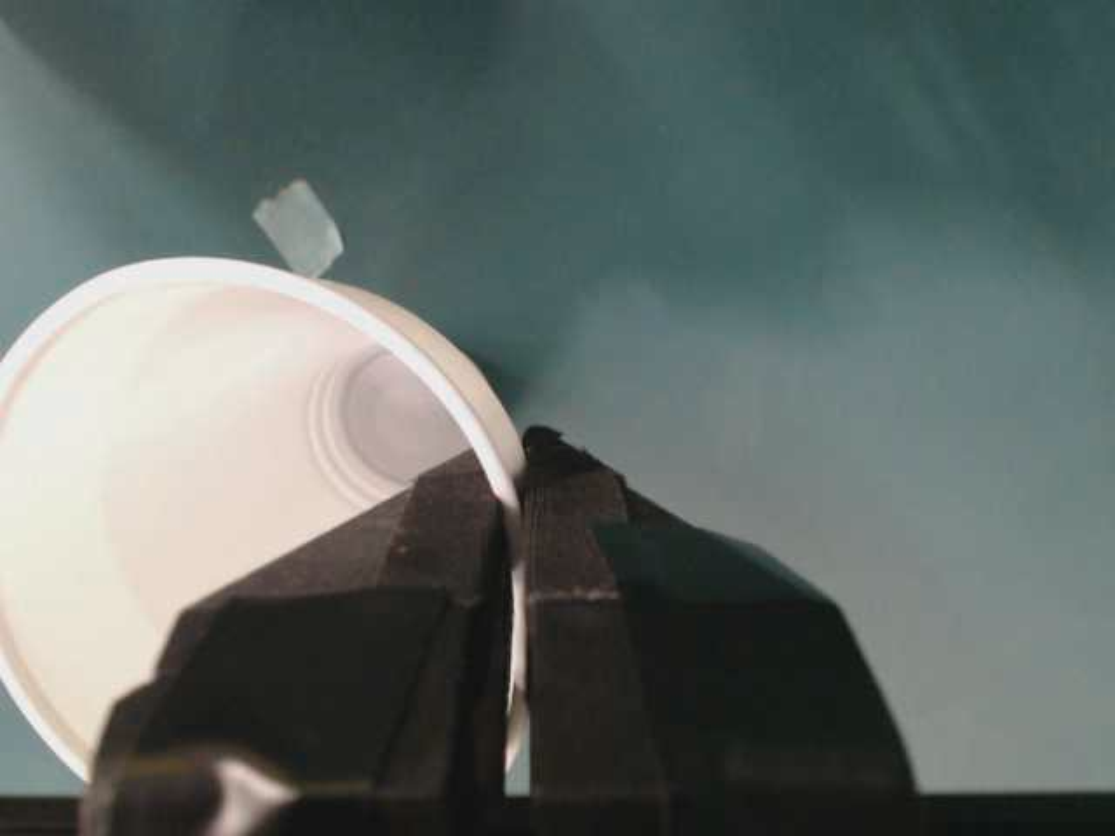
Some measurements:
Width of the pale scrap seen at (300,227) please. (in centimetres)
1.6 centimetres.
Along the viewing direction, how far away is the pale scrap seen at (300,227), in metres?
0.196 metres.
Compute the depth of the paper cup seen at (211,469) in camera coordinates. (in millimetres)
157 millimetres.
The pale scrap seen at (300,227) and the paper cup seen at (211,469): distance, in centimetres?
5.8 centimetres.
